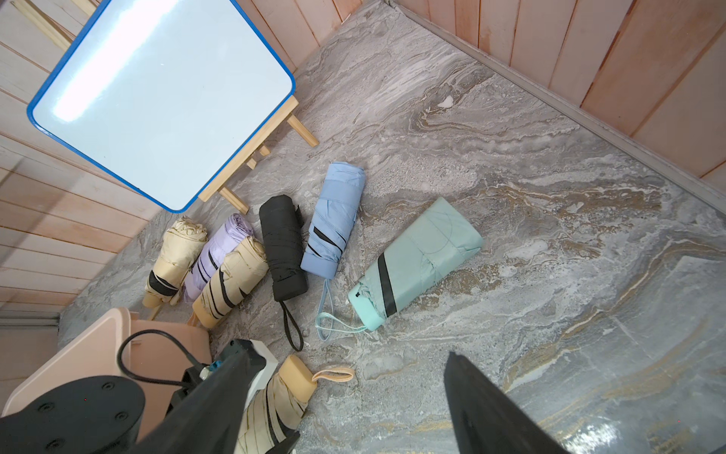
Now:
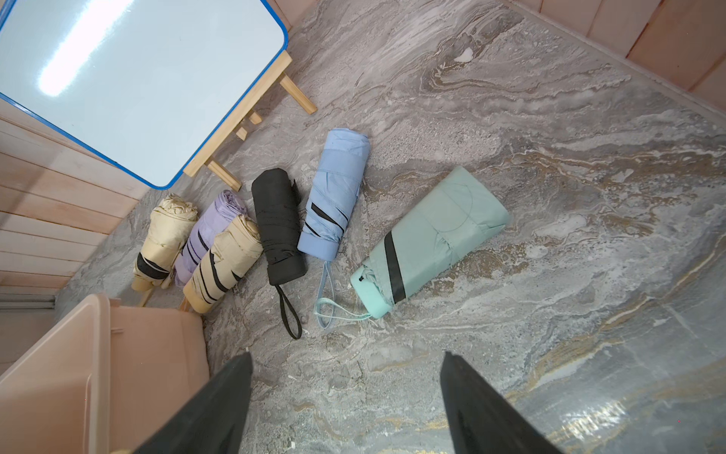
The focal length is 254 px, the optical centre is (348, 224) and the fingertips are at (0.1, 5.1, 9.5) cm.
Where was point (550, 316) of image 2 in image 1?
[520, 327]
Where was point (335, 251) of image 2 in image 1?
[334, 270]
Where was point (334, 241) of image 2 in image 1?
[334, 261]
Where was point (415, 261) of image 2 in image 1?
[404, 279]
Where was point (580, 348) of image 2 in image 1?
[545, 355]
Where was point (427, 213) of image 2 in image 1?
[415, 237]
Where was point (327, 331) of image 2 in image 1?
[327, 344]
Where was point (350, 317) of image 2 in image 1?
[348, 330]
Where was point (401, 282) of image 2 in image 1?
[392, 297]
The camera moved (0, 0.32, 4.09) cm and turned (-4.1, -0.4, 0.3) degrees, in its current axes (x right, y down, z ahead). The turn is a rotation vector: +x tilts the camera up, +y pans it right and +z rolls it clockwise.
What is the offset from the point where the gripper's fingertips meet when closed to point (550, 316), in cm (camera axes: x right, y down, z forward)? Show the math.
In image 1: (520, 327)
Lens distortion: small
Without the rotation = (520, 327) rotated by (4.1, 0.4, -0.3) degrees = (519, 306)
Parallax in x = 519 − 550 = -31 px
Pixels from centre = 519 − 348 = 171 px
Depth = (focal length × move right − pixels from centre × move ahead) / parallax = (254 × 0 − 171 × 4.09) / (-31) = (0 − 699.39) / (-31) = -699.39 / (-31) = 22.6 cm
Right of the camera ≈ 18.1 cm
Down from the camera ≈ 7.7 cm
Offset = (right, down, depth) − fingertips = (18.1, 7.7, 22.6) − (0.1, 5.1, 9.5) = (18.0, 2.6, 13.1) cm
Is that point where the fingertips would close? no
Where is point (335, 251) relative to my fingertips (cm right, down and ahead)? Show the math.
In image 1: (334, 270)
Lens distortion: small
Without the rotation = (334, 270) rotated by (4.1, 0.4, -0.3) degrees = (336, 251)
Parallax in x = 336 − 335 = 1 px, too small to triangulate
Depth ≈ 31.7 cm
Right of the camera ≈ -1.7 cm
Down from the camera ≈ 3.2 cm
Offset = (right, down, depth) − fingertips = (-1.7, 3.2, 31.7) − (0.1, 5.1, 9.5) = (-1.8, -1.9, 22.2) cm
Is that point where the fingertips would close? no
